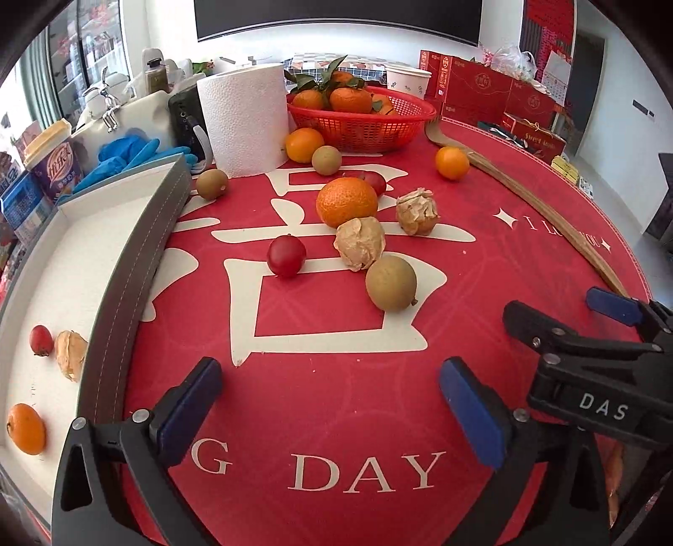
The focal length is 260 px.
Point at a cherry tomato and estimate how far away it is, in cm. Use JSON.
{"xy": [286, 256], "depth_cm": 13.2}
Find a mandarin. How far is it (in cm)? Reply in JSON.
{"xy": [344, 200], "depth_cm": 13.9}
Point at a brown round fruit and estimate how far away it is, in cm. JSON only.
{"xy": [211, 182], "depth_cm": 17.6}
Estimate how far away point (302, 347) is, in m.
0.120
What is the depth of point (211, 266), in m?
0.150
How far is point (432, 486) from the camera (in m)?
0.079
